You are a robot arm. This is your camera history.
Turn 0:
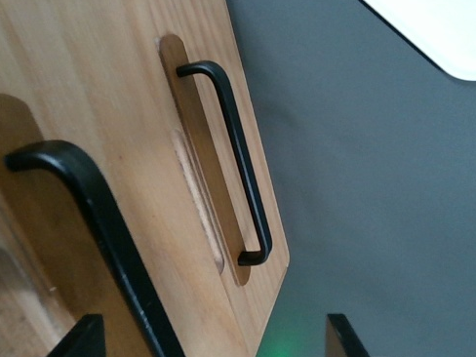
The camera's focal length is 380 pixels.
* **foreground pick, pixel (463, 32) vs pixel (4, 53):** Pixel (4, 53)
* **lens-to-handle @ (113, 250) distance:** 136 mm
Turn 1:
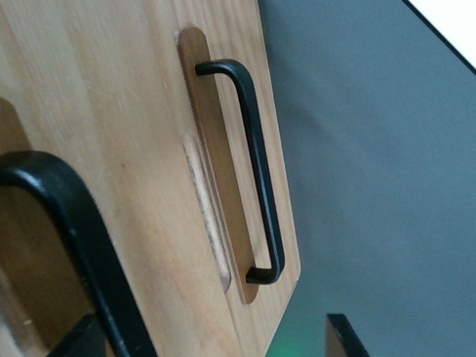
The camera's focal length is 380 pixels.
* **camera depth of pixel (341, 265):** 412 mm
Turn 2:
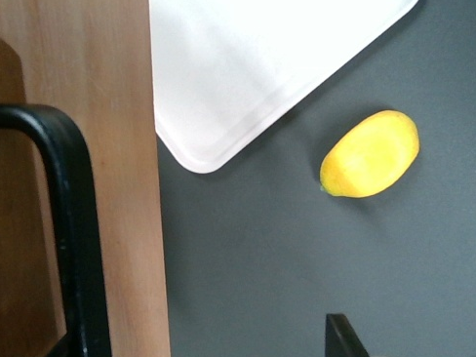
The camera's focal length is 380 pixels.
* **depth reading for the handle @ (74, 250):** 105 mm
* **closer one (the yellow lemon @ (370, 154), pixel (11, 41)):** Pixel (11, 41)
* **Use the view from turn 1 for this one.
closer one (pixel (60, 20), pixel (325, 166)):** Pixel (60, 20)
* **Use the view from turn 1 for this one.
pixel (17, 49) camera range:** 127 mm
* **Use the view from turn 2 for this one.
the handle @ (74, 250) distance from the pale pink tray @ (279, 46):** 279 mm
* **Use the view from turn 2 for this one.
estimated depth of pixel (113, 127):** 172 mm
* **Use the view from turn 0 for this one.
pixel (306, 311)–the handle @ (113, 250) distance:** 414 mm
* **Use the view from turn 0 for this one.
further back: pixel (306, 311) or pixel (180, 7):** Pixel (306, 311)
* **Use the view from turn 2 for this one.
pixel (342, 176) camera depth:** 301 mm
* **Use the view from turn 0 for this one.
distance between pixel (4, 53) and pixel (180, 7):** 153 mm
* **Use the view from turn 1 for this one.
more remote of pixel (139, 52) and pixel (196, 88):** Pixel (196, 88)
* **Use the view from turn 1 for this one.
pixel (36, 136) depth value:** 131 mm
